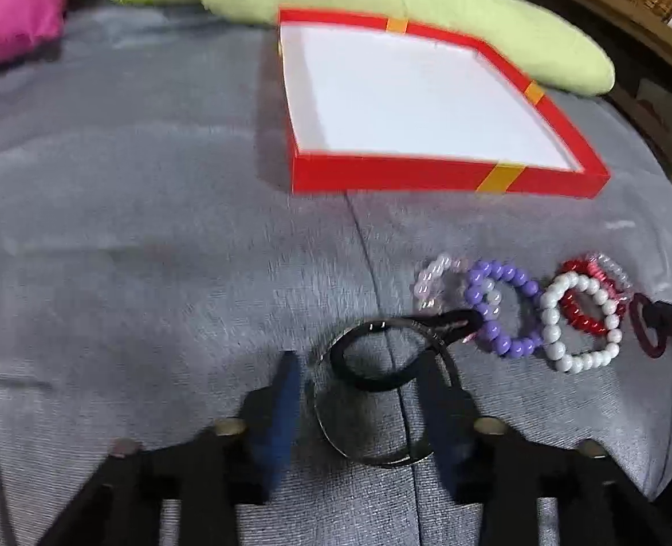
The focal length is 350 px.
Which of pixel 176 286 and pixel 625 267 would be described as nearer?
pixel 176 286

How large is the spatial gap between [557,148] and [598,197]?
63 mm

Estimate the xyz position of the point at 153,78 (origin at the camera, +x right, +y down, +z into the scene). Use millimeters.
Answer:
(-167, -173, 250)

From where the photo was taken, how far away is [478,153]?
0.240m

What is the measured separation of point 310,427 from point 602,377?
172 mm

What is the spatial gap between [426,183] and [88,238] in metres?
0.198

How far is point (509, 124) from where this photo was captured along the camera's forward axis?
279 mm

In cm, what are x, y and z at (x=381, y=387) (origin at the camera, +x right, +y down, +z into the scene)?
(1.8, 4.7, 13.7)

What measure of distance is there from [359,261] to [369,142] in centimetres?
9.8

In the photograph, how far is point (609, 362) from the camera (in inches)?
6.49

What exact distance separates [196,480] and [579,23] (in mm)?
1332

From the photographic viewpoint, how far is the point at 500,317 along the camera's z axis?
169 mm

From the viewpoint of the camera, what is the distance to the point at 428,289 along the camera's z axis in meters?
0.168

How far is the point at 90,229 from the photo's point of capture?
15.6 cm

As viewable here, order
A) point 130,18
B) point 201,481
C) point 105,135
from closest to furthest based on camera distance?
point 201,481, point 105,135, point 130,18

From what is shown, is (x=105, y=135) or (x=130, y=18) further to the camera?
(x=130, y=18)

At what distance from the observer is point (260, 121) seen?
0.752 feet

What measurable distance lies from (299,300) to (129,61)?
33.2 centimetres

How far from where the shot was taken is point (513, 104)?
31.1 cm

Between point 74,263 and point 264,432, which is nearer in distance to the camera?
point 264,432

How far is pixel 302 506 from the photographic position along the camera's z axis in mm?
112

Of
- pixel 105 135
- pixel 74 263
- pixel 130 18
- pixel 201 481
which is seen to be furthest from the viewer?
pixel 130 18

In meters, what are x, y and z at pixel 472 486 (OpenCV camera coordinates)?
(0.031, 0.049, 0.066)
